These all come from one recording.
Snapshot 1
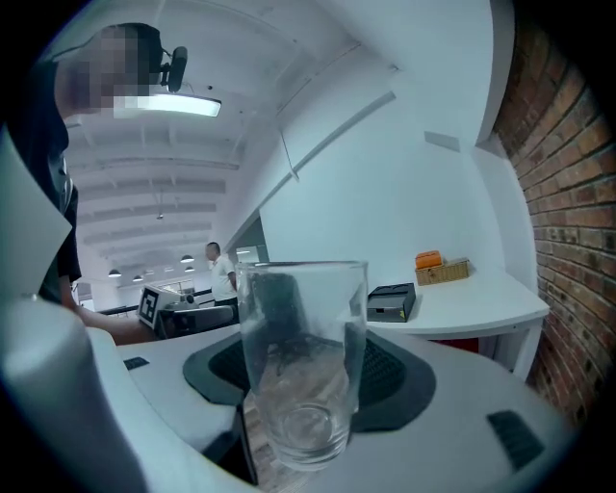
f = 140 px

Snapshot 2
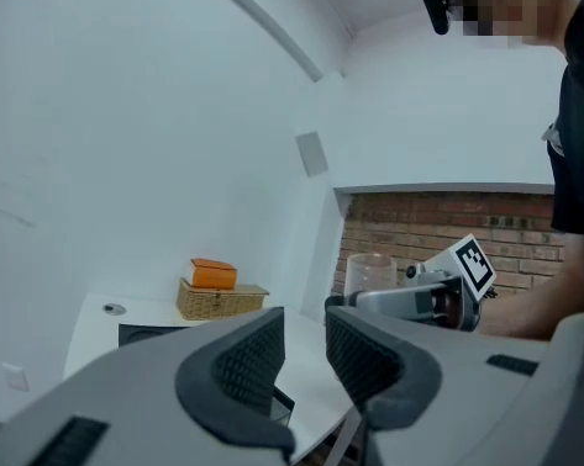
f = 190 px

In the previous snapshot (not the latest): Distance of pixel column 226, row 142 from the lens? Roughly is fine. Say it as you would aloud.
Two hundred eight centimetres.
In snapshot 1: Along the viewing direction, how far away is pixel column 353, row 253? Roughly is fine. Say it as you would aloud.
One hundred nineteen centimetres.
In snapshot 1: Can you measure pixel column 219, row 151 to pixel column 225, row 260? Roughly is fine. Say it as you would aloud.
Two hundred five centimetres.
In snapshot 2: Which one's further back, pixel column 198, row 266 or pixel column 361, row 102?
Pixel column 361, row 102.
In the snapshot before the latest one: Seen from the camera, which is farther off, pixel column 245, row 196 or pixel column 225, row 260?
Pixel column 245, row 196.
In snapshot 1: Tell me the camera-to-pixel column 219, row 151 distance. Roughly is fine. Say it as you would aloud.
Two hundred fourteen centimetres.
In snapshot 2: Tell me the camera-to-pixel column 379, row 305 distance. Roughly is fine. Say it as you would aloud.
Fourteen centimetres.
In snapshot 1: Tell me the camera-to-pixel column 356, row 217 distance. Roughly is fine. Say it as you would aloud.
One hundred thirteen centimetres.
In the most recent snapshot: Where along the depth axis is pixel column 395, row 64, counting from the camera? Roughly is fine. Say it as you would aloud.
Seventy-eight centimetres.
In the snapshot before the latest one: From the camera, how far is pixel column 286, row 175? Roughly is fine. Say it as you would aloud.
One hundred sixty centimetres.
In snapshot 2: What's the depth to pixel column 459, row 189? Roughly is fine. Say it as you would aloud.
Fifty-six centimetres.
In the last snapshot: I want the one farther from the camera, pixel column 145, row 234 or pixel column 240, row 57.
Pixel column 240, row 57.
